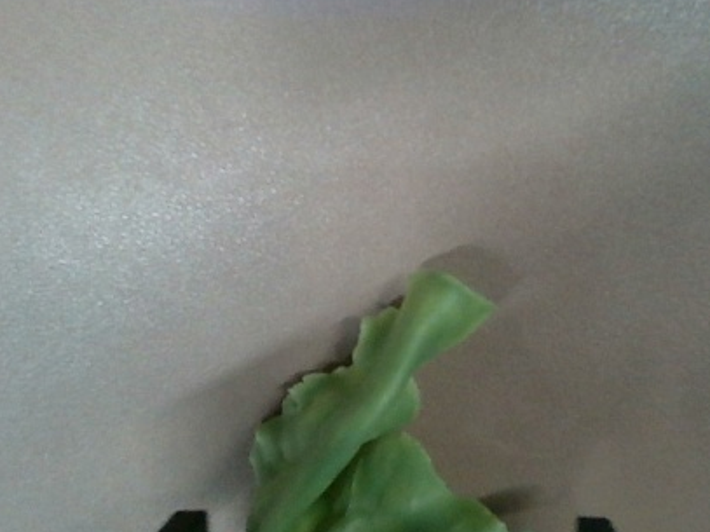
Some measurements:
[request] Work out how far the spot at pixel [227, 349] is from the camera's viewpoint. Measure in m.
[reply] 0.157 metres
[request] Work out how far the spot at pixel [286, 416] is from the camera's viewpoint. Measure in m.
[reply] 0.152 metres
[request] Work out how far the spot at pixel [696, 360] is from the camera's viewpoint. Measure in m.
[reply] 0.150 metres
